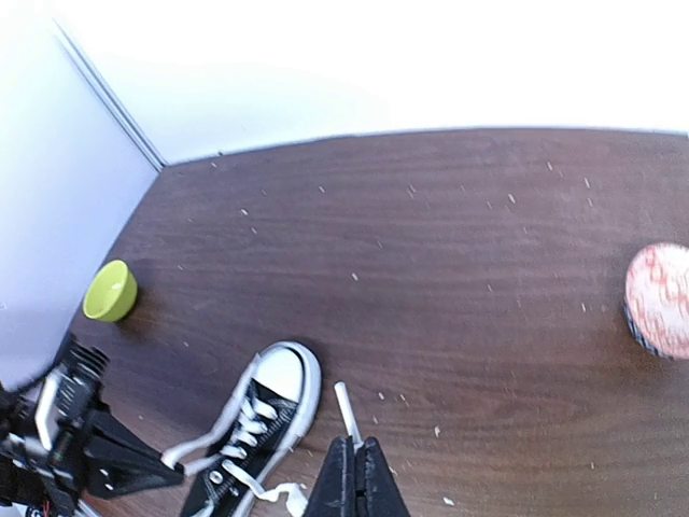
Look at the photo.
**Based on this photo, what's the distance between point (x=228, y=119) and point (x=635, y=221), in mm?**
Roughly 727 mm.

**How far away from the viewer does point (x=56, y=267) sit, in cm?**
Roughly 60.2 cm.

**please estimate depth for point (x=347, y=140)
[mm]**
Roughly 618 mm.

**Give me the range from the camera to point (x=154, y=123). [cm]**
Roughly 74.3 cm.

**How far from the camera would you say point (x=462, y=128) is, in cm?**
Roughly 54.9 cm.

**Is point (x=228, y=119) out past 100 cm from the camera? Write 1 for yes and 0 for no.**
0

